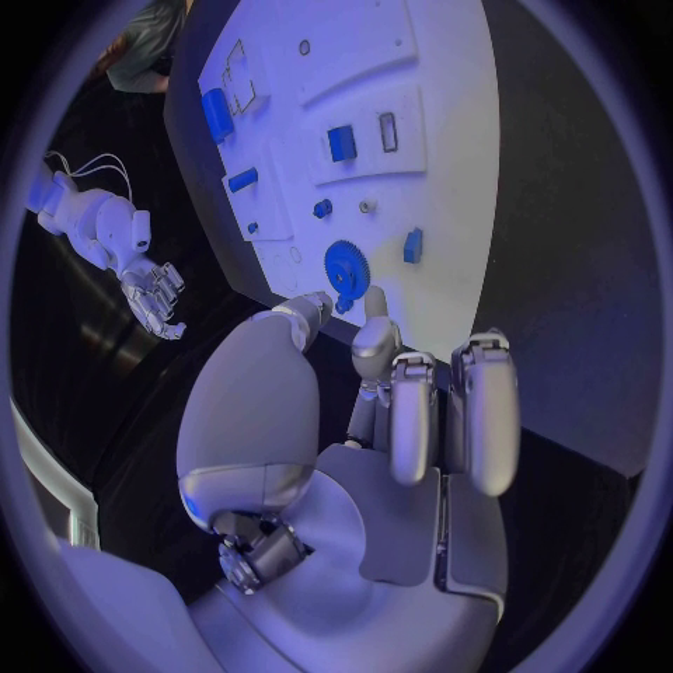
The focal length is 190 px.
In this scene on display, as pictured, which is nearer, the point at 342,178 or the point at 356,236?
the point at 342,178

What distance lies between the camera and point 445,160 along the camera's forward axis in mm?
101

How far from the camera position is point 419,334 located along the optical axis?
0.218 meters

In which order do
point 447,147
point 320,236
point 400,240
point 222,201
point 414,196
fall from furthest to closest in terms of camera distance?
point 222,201, point 320,236, point 400,240, point 414,196, point 447,147

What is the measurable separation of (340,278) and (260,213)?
15.3 cm

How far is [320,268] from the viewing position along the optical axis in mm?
269

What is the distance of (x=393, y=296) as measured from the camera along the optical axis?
214mm

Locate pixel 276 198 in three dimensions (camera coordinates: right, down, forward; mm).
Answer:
(-81, -146, 215)

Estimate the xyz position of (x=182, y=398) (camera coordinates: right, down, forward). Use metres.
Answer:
(-0.903, 0.278, 0.865)

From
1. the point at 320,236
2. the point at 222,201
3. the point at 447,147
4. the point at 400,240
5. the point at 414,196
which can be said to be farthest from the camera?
the point at 222,201

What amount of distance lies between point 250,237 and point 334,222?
7.82 inches

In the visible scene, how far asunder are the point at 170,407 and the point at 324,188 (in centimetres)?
125.1

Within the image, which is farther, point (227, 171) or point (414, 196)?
point (227, 171)

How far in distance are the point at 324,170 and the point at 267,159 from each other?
8.7 centimetres

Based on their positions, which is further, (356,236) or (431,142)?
(356,236)

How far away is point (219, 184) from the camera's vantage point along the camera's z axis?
299 mm

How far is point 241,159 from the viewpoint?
218 mm

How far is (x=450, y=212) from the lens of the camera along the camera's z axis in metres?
0.122

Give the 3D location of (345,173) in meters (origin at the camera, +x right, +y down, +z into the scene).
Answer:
(0.006, -0.121, 0.149)

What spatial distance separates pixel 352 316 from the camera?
0.925ft

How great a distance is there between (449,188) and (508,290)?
3.35 inches

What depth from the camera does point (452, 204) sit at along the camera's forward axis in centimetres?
11.7

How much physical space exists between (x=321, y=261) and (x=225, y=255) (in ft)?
1.465
